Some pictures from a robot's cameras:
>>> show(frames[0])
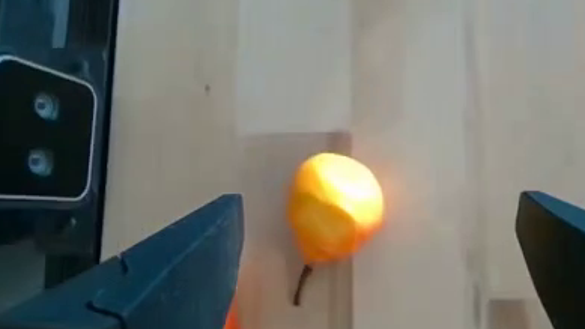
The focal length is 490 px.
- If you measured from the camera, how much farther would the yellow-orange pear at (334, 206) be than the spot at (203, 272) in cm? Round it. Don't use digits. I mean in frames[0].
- six centimetres
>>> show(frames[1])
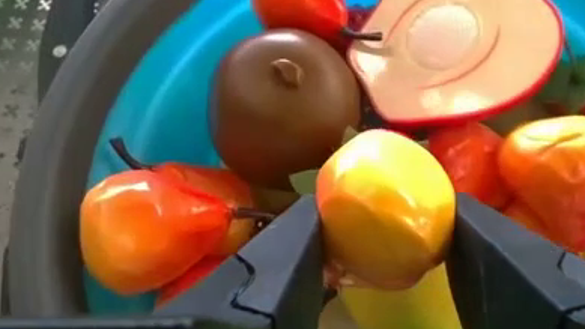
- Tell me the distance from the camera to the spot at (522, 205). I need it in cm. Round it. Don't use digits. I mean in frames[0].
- ten centimetres
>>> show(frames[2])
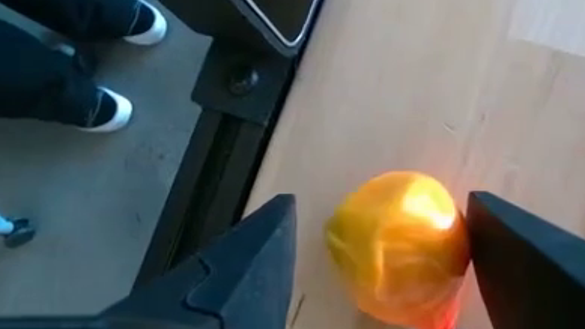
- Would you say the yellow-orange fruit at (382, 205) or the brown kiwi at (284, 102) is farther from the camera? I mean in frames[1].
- the brown kiwi
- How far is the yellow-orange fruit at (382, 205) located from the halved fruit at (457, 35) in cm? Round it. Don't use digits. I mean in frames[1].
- seven centimetres
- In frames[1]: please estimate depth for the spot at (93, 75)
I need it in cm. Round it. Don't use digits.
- fourteen centimetres
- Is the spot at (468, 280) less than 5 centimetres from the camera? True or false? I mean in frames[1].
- false
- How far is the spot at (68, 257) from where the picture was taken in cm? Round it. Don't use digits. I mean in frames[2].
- one hundred five centimetres
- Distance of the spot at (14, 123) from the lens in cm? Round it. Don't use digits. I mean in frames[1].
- twenty-two centimetres
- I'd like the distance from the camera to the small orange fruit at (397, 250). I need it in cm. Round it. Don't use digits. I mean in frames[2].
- nine centimetres
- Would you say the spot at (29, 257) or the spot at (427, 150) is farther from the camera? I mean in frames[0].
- the spot at (29, 257)
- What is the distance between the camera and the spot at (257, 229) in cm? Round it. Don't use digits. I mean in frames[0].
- seventeen centimetres
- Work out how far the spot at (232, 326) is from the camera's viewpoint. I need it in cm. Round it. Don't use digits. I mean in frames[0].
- seventeen centimetres
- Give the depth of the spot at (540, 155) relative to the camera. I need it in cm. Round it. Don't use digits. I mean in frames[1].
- twelve centimetres
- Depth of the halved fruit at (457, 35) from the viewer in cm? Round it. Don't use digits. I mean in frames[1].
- thirteen centimetres
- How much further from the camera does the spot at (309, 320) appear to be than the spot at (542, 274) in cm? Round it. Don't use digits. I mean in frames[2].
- five centimetres
